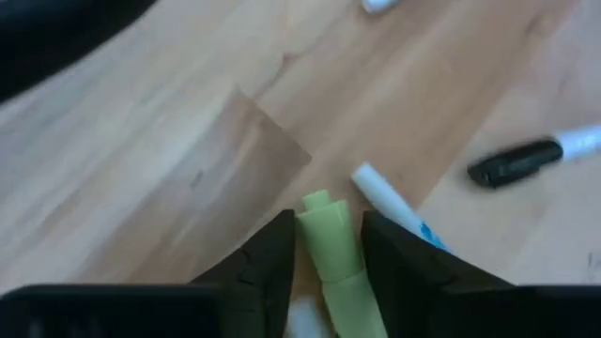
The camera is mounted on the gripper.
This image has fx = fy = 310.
> What's the z-distance of point [144, 229] from the camera? [millimeters] A rough figure will do. Return JSON.
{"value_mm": 105}
> Checking: how far is the light green marker at [328, 246] from my camera right now? [millimeters] A rough figure will do. Return JSON.
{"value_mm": 104}
> Report the depth value at point [62, 82]. [millimeters] A rough figure will do. Return JSON.
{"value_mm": 109}
> In this image, which is closer: point [476, 274] or point [200, 163]? Return JSON.
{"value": "point [476, 274]"}
